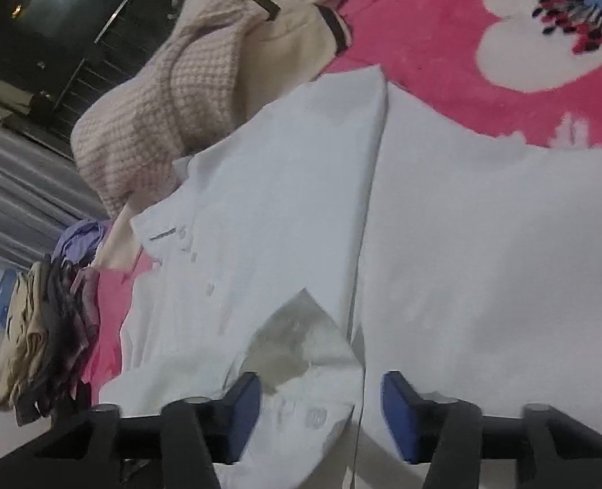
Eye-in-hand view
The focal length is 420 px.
Can you tell me whether the point at 463,377 or the point at 557,341 is closer to the camera?
Of the point at 463,377 and the point at 557,341, the one in front from the camera's view is the point at 557,341.

Can you tell me whether the point at 430,46 or the point at 479,437 is closer to the camera?
Of the point at 430,46 and the point at 479,437, the one in front from the camera's view is the point at 479,437.

Can you tell me whether the point at 7,253 or the point at 138,211 is closer to the camera?
Of the point at 7,253 and the point at 138,211, the one in front from the camera's view is the point at 138,211.

Could you work out the distance between the point at 7,253 and the point at 138,211? Roughly is fine.
Taking depth into account, the point at 7,253 and the point at 138,211 are 137 centimetres apart.

